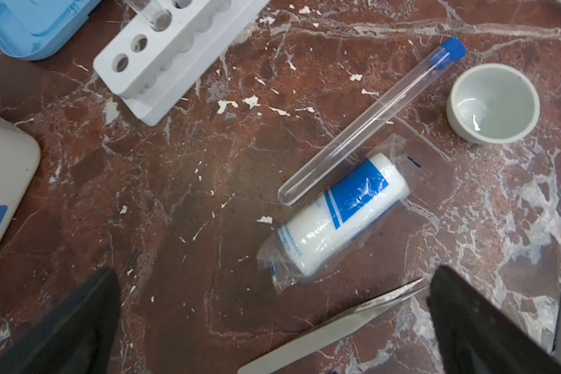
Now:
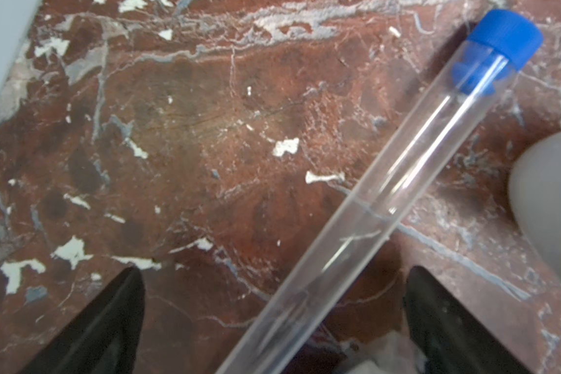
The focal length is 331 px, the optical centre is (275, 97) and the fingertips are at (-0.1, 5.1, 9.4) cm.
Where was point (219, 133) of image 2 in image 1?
[329, 66]
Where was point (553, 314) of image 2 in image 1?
[462, 170]
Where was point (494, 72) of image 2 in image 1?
[444, 58]
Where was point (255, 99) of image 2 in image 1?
[347, 56]
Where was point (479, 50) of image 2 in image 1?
[440, 49]
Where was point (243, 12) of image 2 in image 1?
[349, 23]
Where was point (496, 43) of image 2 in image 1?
[447, 47]
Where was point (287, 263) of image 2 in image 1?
[345, 124]
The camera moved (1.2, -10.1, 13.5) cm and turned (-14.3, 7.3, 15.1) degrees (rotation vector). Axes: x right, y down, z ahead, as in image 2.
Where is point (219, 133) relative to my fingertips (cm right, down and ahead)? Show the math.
In image 1: (329, 66)
Lens distortion: small
Corrected for the turn = (329, 66) rotated by (14.3, -7.3, -15.1) degrees = (267, -28)
Shift in y = -28 - 133 = -161 px
Pixels from centre = -28 - 97 = -125 px
Depth = (focal length · move down - pixels from centre · move ahead) / shift = (331 · (-10.1) - (-125) · 13.5) / (-161) = (-3343.1 - (-1687.5)) / (-161) = -1655.6 / (-161) = 10.3 cm
Right of the camera = (x - centre x) · depth / focal length = (219 - 275) · 10.3 / 331 = -1.7 cm
Down from the camera = (y - centre y) · depth / focal length = (133 - 97) · 10.3 / 331 = 1.1 cm
From the fingertips = (right, down, depth) - fingertips = (-1.7, 1.1, 10.3) - (-0.1, 5.1, 9.4) = (-1.6, -4.0, 0.9) cm
Between the fingers? no
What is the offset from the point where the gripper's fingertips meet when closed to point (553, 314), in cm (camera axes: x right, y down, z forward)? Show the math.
In image 1: (462, 170)
Lens distortion: small
Corrected for the turn = (462, 170) rotated by (14.3, -7.3, -15.1) degrees = (410, 43)
Shift in y = 43 - 314 = -271 px
Pixels from centre = 43 - 97 = -54 px
Depth = (focal length · move down - pixels from centre · move ahead) / shift = (331 · (-10.1) - (-54) · 13.5) / (-271) = (-3343.1 - (-729)) / (-271) = -2614.1 / (-271) = 9.6 cm
Right of the camera ≈ 8.1 cm
Down from the camera ≈ 5.9 cm
From the fingertips = (right, down, depth) - fingertips = (8.1, 5.9, 9.6) - (-0.1, 5.1, 9.4) = (8.2, 0.8, 0.2) cm
Between the fingers? no
